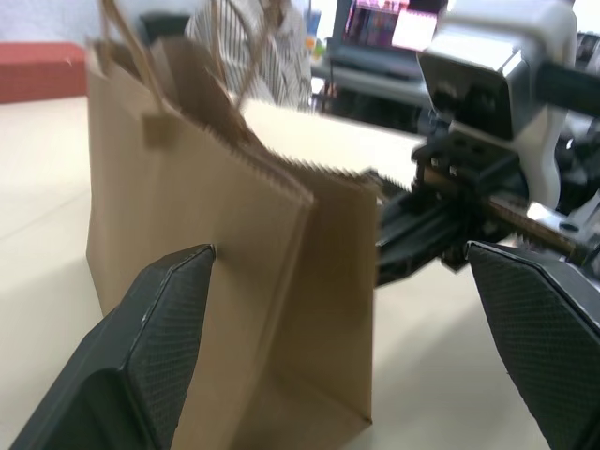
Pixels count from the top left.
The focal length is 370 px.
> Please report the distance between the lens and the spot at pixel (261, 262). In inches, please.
3.7 in
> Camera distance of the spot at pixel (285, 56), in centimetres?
93.7 cm
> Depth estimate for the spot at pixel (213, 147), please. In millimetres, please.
107 mm
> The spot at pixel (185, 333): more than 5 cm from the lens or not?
yes
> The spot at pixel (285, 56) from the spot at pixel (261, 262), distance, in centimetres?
95.1 cm
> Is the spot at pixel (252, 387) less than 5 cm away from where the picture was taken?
no
